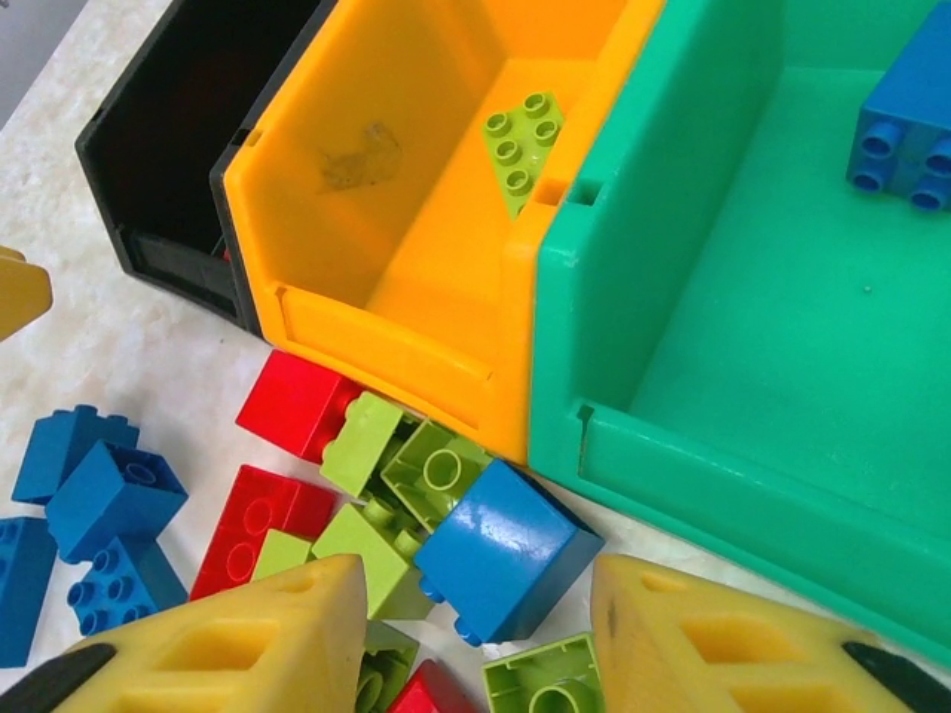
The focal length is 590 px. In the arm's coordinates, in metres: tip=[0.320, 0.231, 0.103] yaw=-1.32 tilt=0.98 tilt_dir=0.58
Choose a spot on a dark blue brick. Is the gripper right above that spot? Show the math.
Dark blue brick: pixel (907, 119)
Going straight down, the gripper lands at: (613, 611)
Error right in the picture ≈ 0.098 m
Error up in the picture ≈ 0.113 m
Picture right, in the arm's axes = (cos(yaw), sin(yaw)) = (cos(-1.32), sin(-1.32)) = (0.248, -0.969)
Picture up, in the arm's axes = (-sin(yaw), cos(yaw)) = (0.969, 0.248)
Move = error right × picture right + error up × picture up = 0.098 × (0.248, -0.969) + 0.113 × (0.969, 0.248) = (0.134, -0.067) m
New position = tip + move = (0.320, 0.231) + (0.134, -0.067) = (0.454, 0.164) m
Length of the move = √(0.134² + (-0.067)²) = 0.150 m
Lined up (within 0.02 m)? 0.150 ≥ 0.02, so no
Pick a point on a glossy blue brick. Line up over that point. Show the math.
Glossy blue brick: pixel (498, 541)
Going straight down, the gripper lands at: (613, 611)
Error right in the picture ≈ -0.022 m
Error up in the picture ≈ 0.017 m
Picture right, in the arm's axes = (cos(yaw), sin(yaw)) = (cos(-1.32), sin(-1.32)) = (0.248, -0.969)
Picture up, in the arm's axes = (-sin(yaw), cos(yaw)) = (0.969, 0.248)
Move = error right × picture right + error up × picture up = -0.022 × (0.248, -0.969) + 0.017 × (0.969, 0.248) = (0.011, 0.026) m
New position = tip + move = (0.320, 0.231) + (0.011, 0.026) = (0.331, 0.257) m
Length of the move = √(0.011² + 0.026²) = 0.028 m
Lined up already (within 0.02 m)? 0.028 ≥ 0.02, so no
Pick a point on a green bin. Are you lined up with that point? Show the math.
Green bin: pixel (699, 461)
Going straight down, the gripper lands at: (613, 611)
Error right in the picture ≈ 0.033 m
Error up in the picture ≈ 0.029 m
Picture right, in the arm's axes = (cos(yaw), sin(yaw)) = (cos(-1.32), sin(-1.32)) = (0.248, -0.969)
Picture up, in the arm's axes = (-sin(yaw), cos(yaw)) = (0.969, 0.248)
Move = error right × picture right + error up × picture up = 0.033 × (0.248, -0.969) + 0.029 × (0.969, 0.248) = (0.036, -0.025) m
New position = tip + move = (0.320, 0.231) + (0.036, -0.025) = (0.356, 0.206) m
Length of the move = √(0.036² + (-0.025)²) = 0.044 m
Lined up (within 0.02 m)? 0.044 ≥ 0.02, so no
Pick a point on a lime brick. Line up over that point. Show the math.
Lime brick: pixel (520, 143)
Going straight down, the gripper lands at: (613, 611)
Error right in the picture ≈ -0.012 m
Error up in the picture ≈ 0.163 m
Picture right, in the arm's axes = (cos(yaw), sin(yaw)) = (cos(-1.32), sin(-1.32)) = (0.248, -0.969)
Picture up, in the arm's axes = (-sin(yaw), cos(yaw)) = (0.969, 0.248)
Move = error right × picture right + error up × picture up = -0.012 × (0.248, -0.969) + 0.163 × (0.969, 0.248) = (0.155, 0.052) m
New position = tip + move = (0.320, 0.231) + (0.155, 0.052) = (0.475, 0.283) m
Length of the move = √(0.155² + 0.052²) = 0.163 m
Lined up already (within 0.02 m)? 0.163 ≥ 0.02, so no
